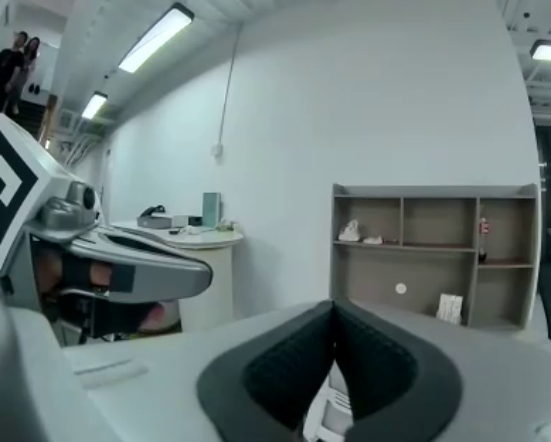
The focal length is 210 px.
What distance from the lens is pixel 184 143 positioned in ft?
6.291

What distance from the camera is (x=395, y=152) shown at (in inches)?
34.22

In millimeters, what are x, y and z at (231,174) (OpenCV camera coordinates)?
(-317, -319, 1527)

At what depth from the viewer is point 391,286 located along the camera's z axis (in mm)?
910

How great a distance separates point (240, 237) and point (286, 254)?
0.940 ft

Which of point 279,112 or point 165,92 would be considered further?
point 165,92

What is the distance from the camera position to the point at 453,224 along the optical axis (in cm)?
72.0

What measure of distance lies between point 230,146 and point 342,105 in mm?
867

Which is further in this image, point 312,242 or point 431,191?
point 312,242

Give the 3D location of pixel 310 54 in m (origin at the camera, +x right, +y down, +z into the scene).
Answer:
(0.173, -1.065, 1.127)

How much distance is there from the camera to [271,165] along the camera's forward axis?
1.315 m

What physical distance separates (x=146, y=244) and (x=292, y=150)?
1.132 m

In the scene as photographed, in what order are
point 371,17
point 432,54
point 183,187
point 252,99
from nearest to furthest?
point 432,54
point 371,17
point 252,99
point 183,187

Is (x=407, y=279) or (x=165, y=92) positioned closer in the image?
(x=407, y=279)

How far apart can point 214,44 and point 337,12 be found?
4.347 ft

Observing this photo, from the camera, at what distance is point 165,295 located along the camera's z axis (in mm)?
145

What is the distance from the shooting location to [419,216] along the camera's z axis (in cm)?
81.0

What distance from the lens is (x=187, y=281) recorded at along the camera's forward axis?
0.150 m

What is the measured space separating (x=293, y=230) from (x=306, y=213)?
12.8cm

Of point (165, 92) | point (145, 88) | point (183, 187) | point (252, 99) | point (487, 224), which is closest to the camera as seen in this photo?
point (487, 224)

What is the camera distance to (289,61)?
122.5 centimetres

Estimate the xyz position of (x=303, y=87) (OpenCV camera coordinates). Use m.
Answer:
(0.140, -0.820, 1.161)

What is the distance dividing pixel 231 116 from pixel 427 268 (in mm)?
1616
